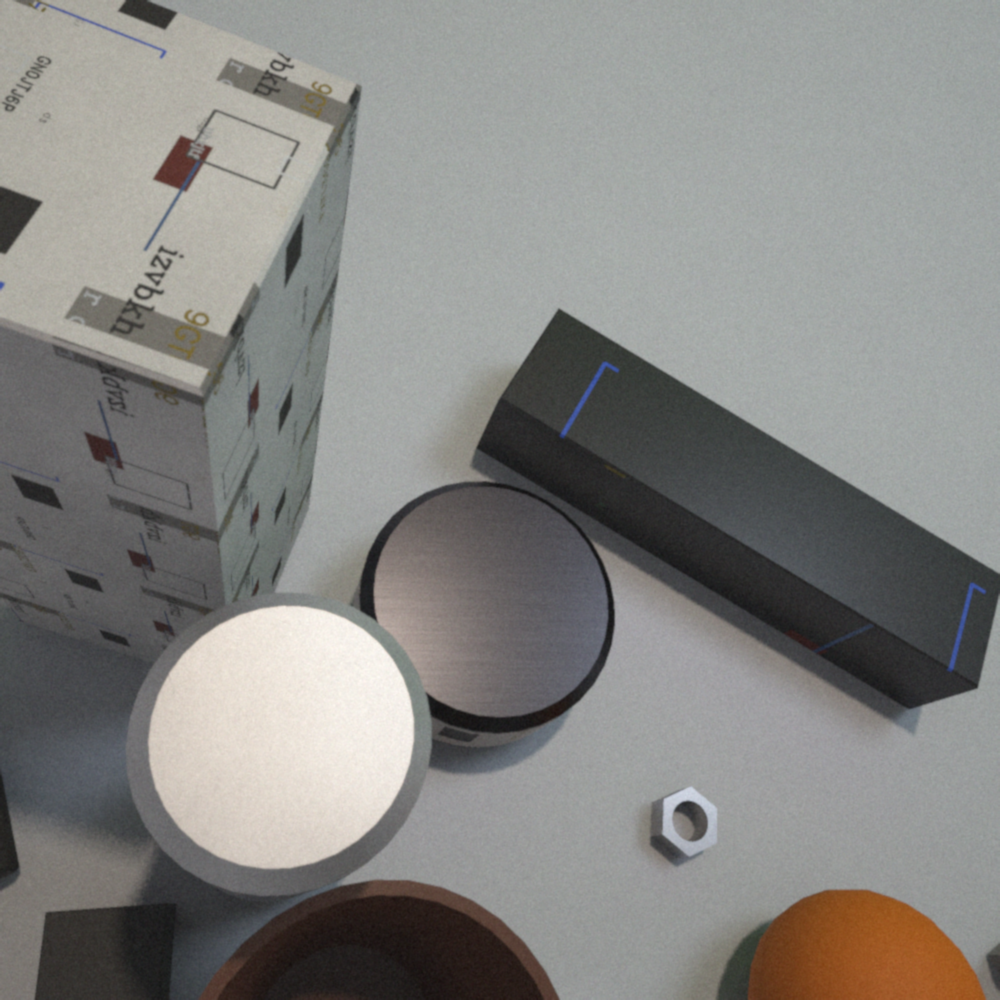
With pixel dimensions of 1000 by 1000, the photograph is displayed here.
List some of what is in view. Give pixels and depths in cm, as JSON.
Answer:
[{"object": "can", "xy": [491, 608], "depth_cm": 27.8}]

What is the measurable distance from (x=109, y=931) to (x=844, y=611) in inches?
9.74

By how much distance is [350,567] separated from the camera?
30.9cm

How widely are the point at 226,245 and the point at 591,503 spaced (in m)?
0.218

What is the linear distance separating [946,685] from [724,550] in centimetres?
9.3

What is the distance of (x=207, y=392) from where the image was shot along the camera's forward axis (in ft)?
0.402

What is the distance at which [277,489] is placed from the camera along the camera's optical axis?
8.71 inches

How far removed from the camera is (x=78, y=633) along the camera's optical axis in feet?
0.882

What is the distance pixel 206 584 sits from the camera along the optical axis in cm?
19.4

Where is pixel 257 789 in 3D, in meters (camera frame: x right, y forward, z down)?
(-0.041, 0.148, 0.049)

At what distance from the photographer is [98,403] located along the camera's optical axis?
0.131 metres

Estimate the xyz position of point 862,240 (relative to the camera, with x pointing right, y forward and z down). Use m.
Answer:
(0.186, 0.448, -0.133)

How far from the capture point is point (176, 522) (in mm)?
166

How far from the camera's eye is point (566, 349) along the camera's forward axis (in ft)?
1.061

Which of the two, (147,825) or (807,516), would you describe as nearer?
(147,825)

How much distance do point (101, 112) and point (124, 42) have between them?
16mm

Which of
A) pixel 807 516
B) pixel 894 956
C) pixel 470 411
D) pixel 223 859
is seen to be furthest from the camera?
pixel 470 411

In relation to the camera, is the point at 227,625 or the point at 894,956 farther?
the point at 894,956
